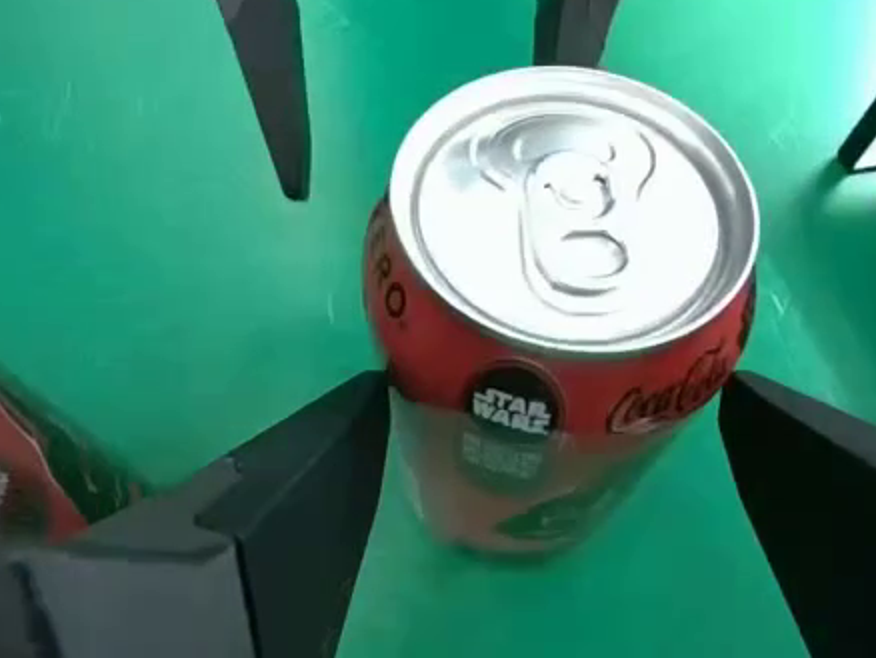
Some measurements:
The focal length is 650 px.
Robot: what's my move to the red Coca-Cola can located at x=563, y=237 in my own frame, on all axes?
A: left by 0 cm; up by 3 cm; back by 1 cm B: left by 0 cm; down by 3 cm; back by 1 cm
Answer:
A
